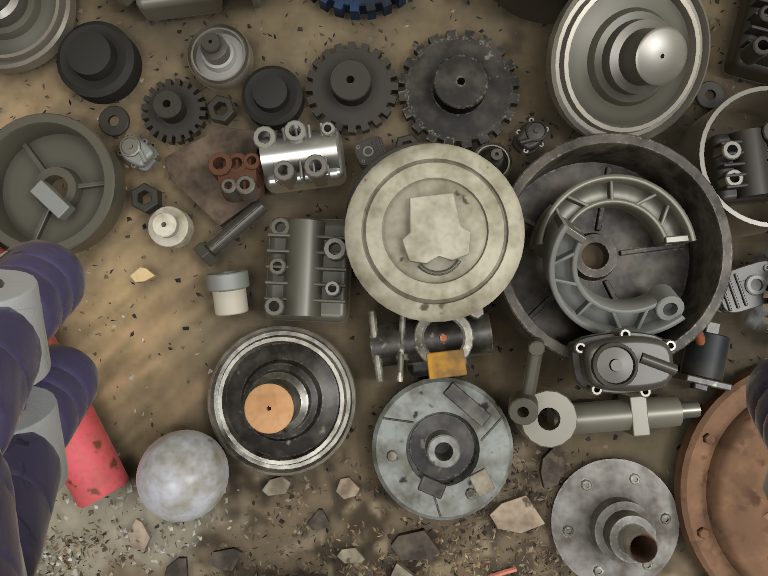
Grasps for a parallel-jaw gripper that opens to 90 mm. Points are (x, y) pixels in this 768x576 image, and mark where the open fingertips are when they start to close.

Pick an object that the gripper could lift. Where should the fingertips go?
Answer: [[158, 260], [186, 197]]

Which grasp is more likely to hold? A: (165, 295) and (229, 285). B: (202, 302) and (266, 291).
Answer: B

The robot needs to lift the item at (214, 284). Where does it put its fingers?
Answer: [[199, 299], [267, 291]]

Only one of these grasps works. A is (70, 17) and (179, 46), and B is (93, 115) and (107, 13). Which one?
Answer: B

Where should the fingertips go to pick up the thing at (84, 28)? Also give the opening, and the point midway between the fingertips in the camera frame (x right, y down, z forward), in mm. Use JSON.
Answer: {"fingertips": [[44, 58], [155, 82]], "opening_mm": 88, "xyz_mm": [-216, -166, 478]}

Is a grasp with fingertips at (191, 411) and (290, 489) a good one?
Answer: No

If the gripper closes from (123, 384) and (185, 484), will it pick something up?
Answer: No

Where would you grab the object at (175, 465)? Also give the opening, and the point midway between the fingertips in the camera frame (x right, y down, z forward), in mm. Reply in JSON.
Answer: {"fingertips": [[154, 423], [220, 521]], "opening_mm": 82, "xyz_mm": [-137, 129, 438]}

